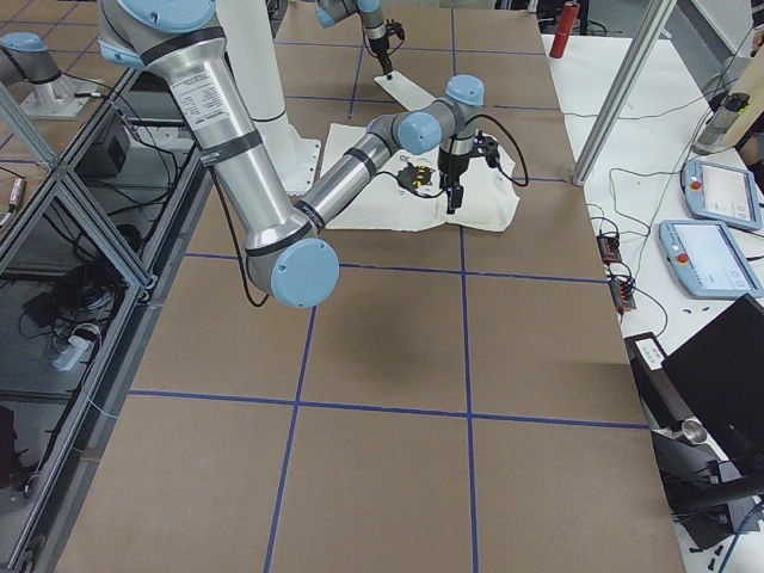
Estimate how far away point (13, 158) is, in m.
1.554
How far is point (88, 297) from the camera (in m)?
1.971
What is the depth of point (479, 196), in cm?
140.4
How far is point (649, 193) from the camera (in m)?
1.571
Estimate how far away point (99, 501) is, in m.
0.904
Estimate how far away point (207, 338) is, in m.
1.118
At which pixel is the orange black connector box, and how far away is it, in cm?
(610, 250), 138.0 cm
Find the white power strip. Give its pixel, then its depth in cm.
(68, 359), 184.7 cm
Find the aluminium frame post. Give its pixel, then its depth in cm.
(655, 19), 102.1 cm
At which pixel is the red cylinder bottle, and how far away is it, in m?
(567, 20), 1.958 m
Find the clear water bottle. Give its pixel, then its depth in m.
(721, 119), 1.627 m
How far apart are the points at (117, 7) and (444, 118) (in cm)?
54.2
